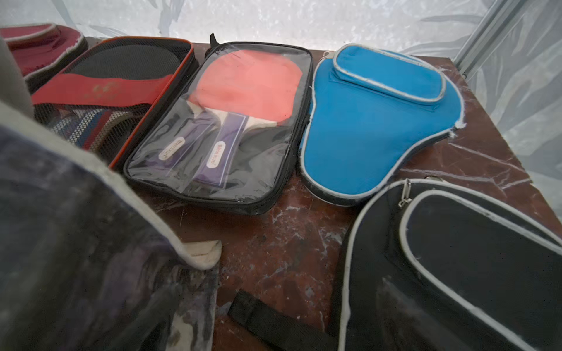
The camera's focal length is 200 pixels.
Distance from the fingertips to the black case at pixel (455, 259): 5.4 inches.
